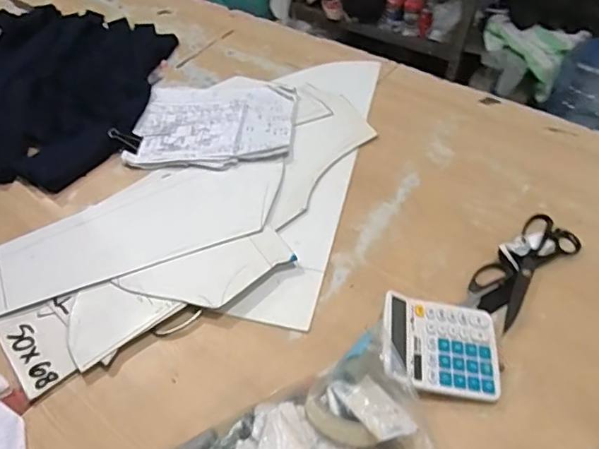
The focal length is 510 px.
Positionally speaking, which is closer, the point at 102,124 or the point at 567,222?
the point at 567,222

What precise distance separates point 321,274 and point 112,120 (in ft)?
1.74

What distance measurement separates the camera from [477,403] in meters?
0.61

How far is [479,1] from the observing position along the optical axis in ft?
6.17

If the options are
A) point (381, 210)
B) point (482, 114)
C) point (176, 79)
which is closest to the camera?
point (381, 210)

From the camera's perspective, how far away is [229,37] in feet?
3.79

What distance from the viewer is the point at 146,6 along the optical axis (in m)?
1.28

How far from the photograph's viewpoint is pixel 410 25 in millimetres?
2092

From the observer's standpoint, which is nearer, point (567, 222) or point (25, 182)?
point (567, 222)

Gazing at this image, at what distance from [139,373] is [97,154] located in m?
0.46

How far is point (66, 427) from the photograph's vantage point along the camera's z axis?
0.60 m

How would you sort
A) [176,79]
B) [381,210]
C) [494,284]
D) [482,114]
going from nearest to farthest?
[494,284], [381,210], [482,114], [176,79]

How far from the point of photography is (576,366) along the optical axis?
64.7cm

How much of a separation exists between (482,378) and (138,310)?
44.6 centimetres

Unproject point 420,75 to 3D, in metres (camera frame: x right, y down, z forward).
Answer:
(0.239, -0.296, 1.032)

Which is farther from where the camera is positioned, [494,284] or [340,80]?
[340,80]

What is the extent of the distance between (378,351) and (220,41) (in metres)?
0.82

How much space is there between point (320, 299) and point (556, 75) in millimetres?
1578

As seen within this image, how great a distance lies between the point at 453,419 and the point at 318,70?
28.41 inches

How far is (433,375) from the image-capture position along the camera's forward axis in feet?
2.03

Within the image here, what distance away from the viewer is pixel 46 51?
3.523ft

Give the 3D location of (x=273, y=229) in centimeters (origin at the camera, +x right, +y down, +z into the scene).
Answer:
(-3.9, 0.7, 77.8)

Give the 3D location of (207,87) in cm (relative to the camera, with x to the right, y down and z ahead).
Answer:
(-18.8, -28.0, 104.1)
